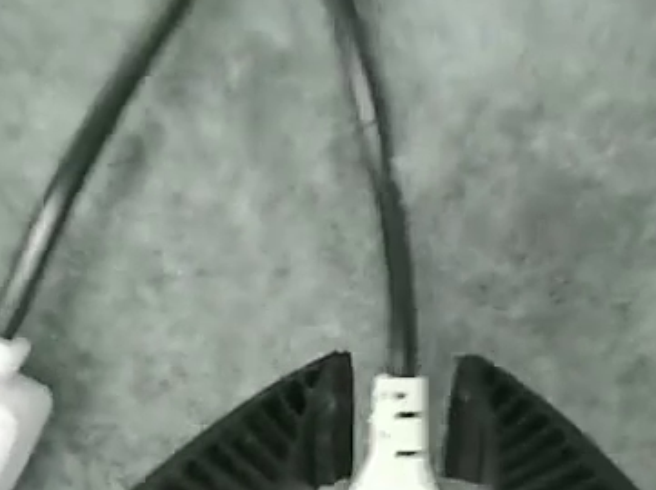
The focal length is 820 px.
How far is pixel column 380, row 280 from where the picture was taken in centimeters? Format: JSON
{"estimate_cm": 17.3}

please estimate depth for pixel column 547, row 186
[centimeters] Format: JSON
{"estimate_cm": 17.1}

What's the 3D distance pixel column 198, row 307 to pixel column 326, row 93 in centimeters? Format: JSON
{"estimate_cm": 5.2}

